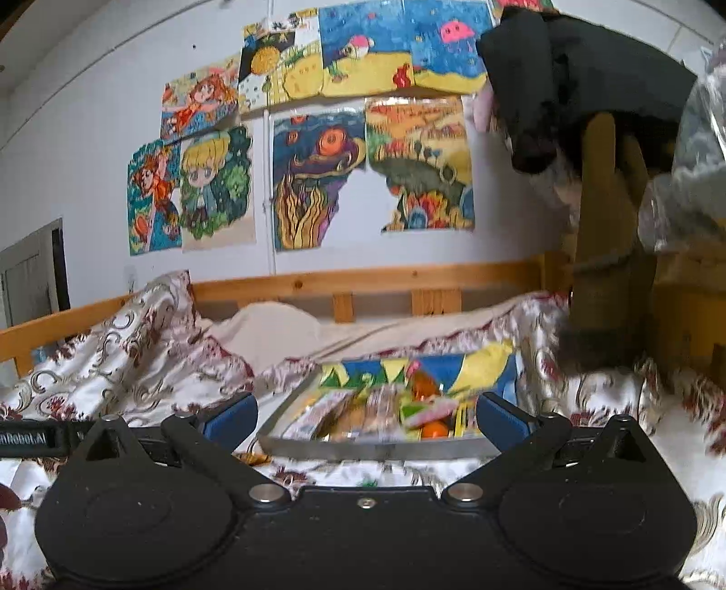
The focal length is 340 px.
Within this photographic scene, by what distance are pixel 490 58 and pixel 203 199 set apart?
2.735 ft

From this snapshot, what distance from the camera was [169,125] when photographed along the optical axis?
33.22 inches

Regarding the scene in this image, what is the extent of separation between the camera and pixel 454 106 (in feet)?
2.483

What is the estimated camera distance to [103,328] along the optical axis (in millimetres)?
591

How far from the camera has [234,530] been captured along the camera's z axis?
4.4 cm

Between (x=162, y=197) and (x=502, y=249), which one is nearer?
(x=502, y=249)

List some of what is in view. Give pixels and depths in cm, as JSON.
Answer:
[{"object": "wooden bed rail", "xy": [363, 282], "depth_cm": 81.1}, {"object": "tray", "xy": [377, 447], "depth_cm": 37.7}]

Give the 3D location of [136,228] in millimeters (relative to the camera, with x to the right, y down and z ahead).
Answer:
(-778, -287, 923)

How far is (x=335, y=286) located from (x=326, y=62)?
2.096 feet

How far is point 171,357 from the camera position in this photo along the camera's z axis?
0.635m

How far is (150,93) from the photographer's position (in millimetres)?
827

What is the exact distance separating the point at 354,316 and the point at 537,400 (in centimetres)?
50.9

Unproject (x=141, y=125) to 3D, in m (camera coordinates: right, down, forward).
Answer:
(-0.789, -0.659, 0.854)

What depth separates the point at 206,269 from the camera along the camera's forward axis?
917 mm

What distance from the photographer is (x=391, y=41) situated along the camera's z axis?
727 mm

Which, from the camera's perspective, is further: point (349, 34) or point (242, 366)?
point (349, 34)

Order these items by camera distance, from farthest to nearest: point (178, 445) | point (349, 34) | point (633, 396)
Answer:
1. point (349, 34)
2. point (633, 396)
3. point (178, 445)

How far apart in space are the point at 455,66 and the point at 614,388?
86.1 centimetres
